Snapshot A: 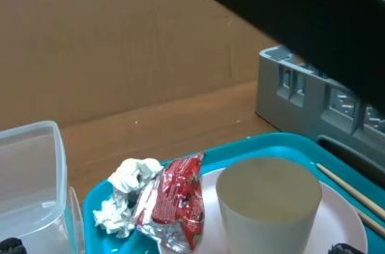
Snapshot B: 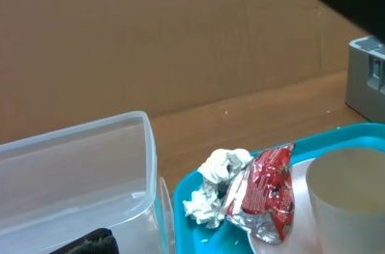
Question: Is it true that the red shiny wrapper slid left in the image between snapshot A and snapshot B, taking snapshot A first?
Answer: no

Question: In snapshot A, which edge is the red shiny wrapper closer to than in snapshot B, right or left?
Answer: left

